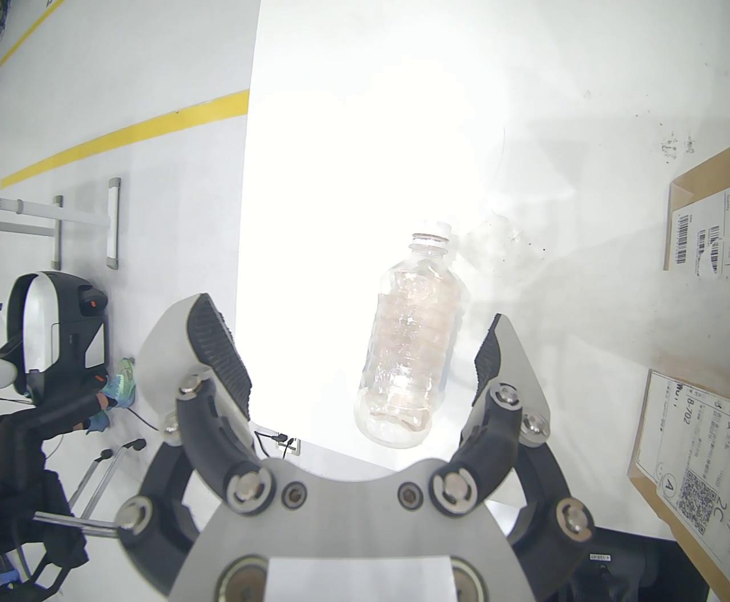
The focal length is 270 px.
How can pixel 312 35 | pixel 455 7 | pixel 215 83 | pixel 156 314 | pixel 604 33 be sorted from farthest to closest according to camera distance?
pixel 156 314 → pixel 215 83 → pixel 312 35 → pixel 455 7 → pixel 604 33

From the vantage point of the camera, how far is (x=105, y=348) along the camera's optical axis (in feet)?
4.64

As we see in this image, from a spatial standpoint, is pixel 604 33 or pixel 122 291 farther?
pixel 122 291

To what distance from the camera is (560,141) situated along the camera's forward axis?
0.691ft

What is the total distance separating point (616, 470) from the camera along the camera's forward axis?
20.6 centimetres

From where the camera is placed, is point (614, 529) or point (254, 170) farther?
point (254, 170)

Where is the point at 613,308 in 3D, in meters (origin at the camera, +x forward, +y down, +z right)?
(0.204, 0.004, 0.204)

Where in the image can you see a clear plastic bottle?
(410, 341)

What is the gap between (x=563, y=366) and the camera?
21.8cm

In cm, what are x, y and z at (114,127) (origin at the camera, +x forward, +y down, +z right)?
(137.5, -96.1, -131.0)

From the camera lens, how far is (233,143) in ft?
3.59

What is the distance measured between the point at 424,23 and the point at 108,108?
2043mm

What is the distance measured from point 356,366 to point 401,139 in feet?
0.75

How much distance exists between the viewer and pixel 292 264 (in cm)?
30.7

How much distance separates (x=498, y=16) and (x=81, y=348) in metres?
1.92

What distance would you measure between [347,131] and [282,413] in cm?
32.1

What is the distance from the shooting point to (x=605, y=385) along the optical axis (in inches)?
8.19

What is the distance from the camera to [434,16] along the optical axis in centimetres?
23.8
